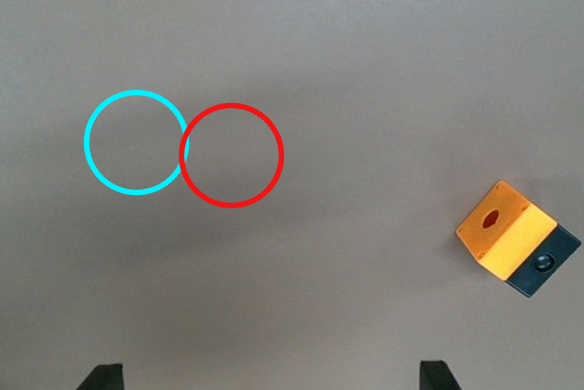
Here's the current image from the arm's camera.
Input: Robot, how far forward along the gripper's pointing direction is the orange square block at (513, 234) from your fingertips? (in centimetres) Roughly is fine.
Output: 28 cm
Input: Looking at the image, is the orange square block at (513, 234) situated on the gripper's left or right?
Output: right
